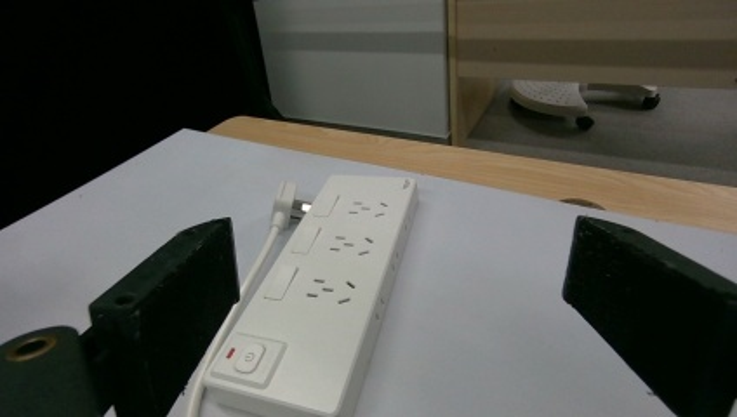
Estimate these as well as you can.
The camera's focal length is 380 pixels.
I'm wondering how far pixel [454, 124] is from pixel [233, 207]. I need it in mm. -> 1262
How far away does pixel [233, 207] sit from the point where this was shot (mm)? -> 397
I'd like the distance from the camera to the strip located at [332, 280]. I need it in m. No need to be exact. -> 0.26
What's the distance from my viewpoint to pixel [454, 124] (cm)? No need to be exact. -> 151
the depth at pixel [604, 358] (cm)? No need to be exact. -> 22
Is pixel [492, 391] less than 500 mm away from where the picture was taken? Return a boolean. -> True
